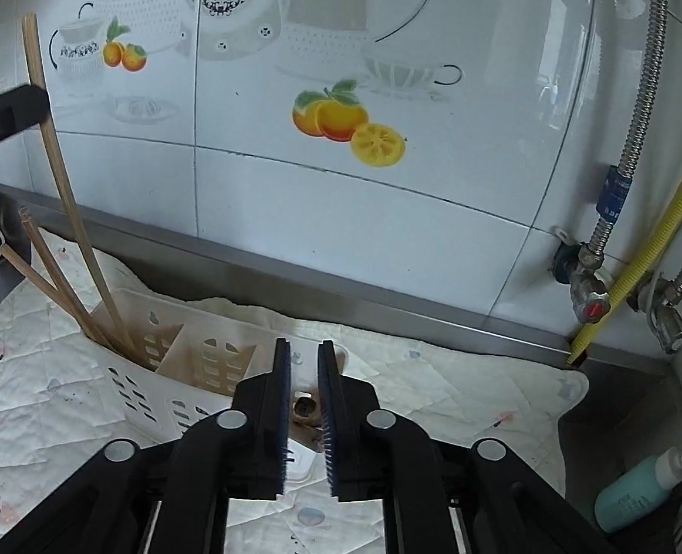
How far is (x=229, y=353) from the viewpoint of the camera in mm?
279

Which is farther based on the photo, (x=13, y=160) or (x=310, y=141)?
(x=13, y=160)

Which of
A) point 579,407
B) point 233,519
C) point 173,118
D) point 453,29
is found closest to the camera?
point 453,29

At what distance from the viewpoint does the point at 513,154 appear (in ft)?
0.877

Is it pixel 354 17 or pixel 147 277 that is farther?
pixel 147 277

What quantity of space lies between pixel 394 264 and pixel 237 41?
0.255m

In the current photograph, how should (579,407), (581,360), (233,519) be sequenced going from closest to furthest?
(233,519) < (581,360) < (579,407)

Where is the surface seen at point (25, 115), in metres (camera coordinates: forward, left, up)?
(0.094, 0.128, 0.066)

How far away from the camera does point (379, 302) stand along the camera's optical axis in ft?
1.185

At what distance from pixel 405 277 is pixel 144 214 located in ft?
1.015

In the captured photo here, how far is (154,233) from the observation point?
38.2 cm

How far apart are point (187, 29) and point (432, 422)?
47.3 cm

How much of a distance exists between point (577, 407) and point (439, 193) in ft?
1.107

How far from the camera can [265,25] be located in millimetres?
242

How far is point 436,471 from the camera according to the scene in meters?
0.065

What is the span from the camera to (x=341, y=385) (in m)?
0.099

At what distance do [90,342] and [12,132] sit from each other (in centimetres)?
17.3

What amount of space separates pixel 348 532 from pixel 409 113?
0.363 metres

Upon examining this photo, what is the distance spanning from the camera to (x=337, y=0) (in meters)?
0.222

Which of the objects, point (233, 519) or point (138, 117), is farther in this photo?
point (138, 117)

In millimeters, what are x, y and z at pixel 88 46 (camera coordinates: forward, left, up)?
(263, 270, 255)

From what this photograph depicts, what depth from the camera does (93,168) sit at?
0.359 meters

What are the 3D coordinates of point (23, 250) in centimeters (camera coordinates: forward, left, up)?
(45.8, 56.0, 4.2)
